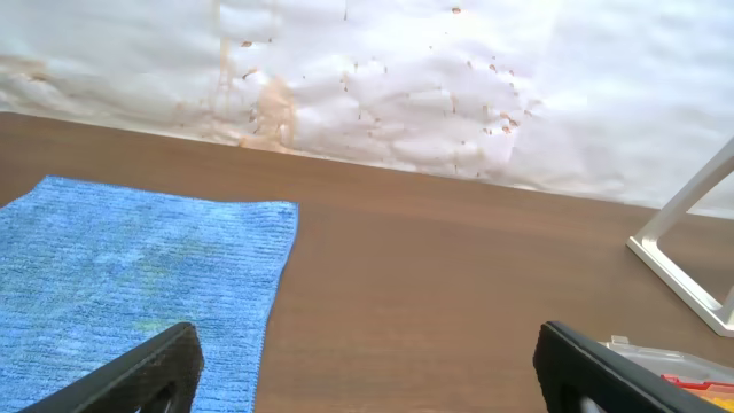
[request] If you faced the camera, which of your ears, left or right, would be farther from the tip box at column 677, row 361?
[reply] right
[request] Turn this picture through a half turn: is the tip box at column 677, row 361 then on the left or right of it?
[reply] left
